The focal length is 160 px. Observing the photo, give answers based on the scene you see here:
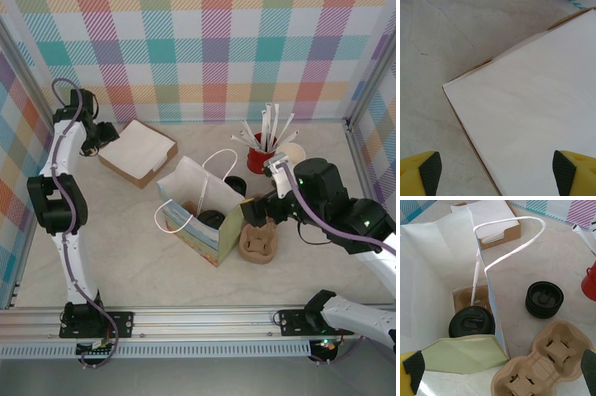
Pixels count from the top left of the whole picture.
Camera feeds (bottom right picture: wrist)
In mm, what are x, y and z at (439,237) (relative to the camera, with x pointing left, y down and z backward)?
(97, -101, -268)

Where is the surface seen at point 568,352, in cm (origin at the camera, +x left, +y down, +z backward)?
(-15.3, 11.7, -34.1)

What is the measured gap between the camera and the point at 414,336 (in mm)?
224

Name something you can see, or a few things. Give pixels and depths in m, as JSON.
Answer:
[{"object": "takeout coffee", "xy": [471, 321], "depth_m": 0.301}, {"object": "white paper bag", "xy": [432, 261], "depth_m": 0.318}, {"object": "loose pulp carrier", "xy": [546, 364], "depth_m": 0.298}]

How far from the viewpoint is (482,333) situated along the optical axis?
278mm

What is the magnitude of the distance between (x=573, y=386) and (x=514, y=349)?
0.497 feet

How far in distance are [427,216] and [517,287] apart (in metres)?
0.526

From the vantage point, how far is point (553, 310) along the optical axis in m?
0.380

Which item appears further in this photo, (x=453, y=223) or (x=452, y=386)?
(x=452, y=386)

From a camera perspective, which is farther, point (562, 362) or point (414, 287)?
point (562, 362)

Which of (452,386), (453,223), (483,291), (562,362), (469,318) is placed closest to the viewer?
(453,223)

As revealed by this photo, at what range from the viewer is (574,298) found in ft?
1.464

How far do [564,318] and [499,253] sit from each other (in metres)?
0.298

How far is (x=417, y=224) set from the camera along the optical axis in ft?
0.801

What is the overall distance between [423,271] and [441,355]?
0.176m

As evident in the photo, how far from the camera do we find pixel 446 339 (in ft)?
0.516

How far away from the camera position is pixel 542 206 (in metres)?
0.620

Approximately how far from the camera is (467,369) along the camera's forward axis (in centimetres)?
31.6
